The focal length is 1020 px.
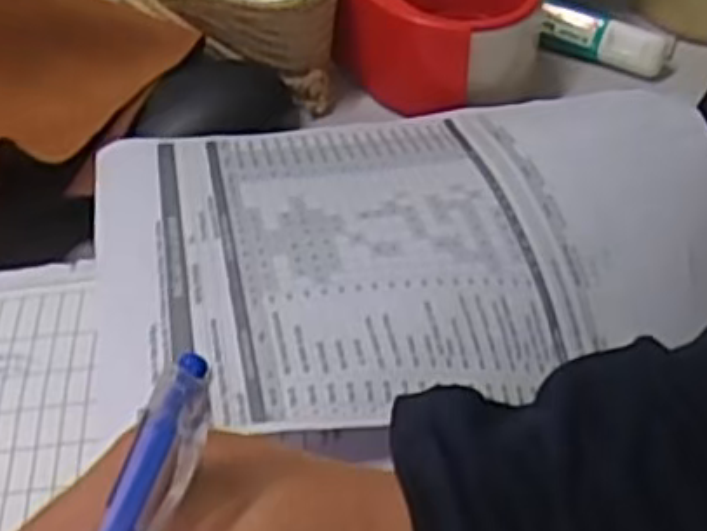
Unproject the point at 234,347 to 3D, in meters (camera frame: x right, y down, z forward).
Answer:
(-0.038, 0.026, 0.339)

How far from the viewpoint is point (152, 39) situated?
20.21 inches

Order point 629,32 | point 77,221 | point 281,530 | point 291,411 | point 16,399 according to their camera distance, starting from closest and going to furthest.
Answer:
point 281,530, point 291,411, point 16,399, point 77,221, point 629,32

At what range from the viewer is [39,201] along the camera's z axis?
17.93 inches

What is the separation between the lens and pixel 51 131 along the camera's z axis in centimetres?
49.8

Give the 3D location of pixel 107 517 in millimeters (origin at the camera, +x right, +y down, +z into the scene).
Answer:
(-52, 53, 230)

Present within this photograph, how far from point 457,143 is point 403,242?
0.094m

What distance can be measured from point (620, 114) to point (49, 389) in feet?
0.983

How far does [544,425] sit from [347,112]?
286 millimetres

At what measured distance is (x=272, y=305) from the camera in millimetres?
358

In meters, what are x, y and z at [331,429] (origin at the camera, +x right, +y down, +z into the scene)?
(-0.006, 0.049, 0.316)

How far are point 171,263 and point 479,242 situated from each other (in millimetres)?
116

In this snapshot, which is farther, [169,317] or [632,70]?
[632,70]

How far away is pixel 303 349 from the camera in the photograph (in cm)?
34.0

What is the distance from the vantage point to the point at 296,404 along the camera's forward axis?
319 millimetres

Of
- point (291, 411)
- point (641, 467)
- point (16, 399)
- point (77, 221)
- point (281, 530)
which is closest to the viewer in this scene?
point (281, 530)

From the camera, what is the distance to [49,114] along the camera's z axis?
499mm

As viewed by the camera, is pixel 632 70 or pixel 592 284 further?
pixel 632 70

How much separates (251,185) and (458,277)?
0.105 meters

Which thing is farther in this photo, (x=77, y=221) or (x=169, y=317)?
(x=77, y=221)

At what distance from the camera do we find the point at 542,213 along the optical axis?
1.365 feet

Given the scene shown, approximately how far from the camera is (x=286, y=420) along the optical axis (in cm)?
31.4

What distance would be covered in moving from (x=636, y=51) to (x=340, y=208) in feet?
0.726
